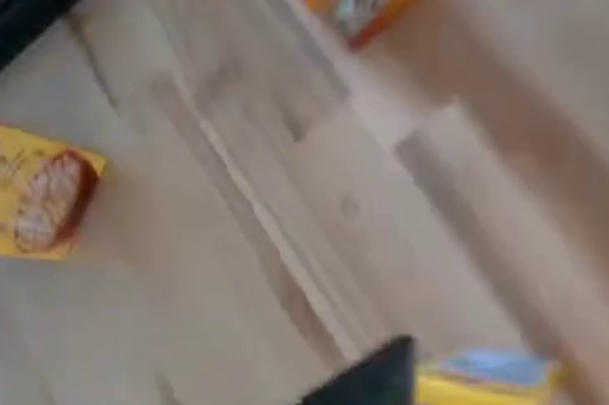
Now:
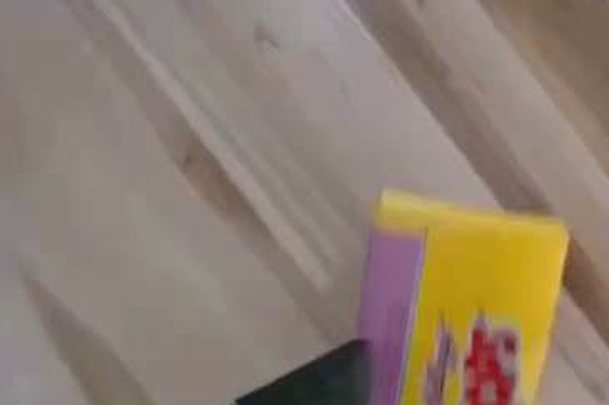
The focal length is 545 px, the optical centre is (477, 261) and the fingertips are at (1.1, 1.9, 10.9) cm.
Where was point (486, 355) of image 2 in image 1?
out of view
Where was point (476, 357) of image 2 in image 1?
out of view
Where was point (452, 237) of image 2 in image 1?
out of view
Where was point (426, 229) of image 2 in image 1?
out of view
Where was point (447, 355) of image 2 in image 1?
out of view
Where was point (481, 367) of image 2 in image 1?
out of view
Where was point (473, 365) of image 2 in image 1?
out of view
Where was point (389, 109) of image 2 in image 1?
[442, 265]
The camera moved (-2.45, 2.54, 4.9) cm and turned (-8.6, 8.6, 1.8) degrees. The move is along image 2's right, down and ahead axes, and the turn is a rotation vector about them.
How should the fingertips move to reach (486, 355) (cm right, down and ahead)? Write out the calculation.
Same point in image 1: out of view, so can't triangulate
Estimated depth ≈ 11.6 cm
Right of the camera = (x - centre x) × depth / focal length = (486 - 477) × 11.6 / 545 = 0.2 cm
Down from the camera = (y - centre y) × depth / focal length = (355 - 261) × 11.6 / 545 = 2.0 cm
Offset = (right, down, depth) - fingertips = (0.2, 2.0, 11.6) - (1.1, 1.9, 10.9) = (-0.9, 0.1, 0.7) cm
If I closed now, would that point be between the fingertips? maybe
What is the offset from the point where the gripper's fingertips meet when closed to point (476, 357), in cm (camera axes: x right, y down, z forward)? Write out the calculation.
Same point in image 1: out of view, so can't triangulate
Estimated depth ≈ 11.6 cm
Right of the camera = (x - centre x) × depth / focal length = (476 - 477) × 11.6 / 545 = 0.0 cm
Down from the camera = (y - centre y) × depth / focal length = (357 - 261) × 11.6 / 545 = 2.0 cm
Offset = (right, down, depth) - fingertips = (0.0, 2.0, 11.6) - (1.1, 1.9, 10.9) = (-1.1, 0.1, 0.7) cm
If I closed now, would that point be between the fingertips? maybe
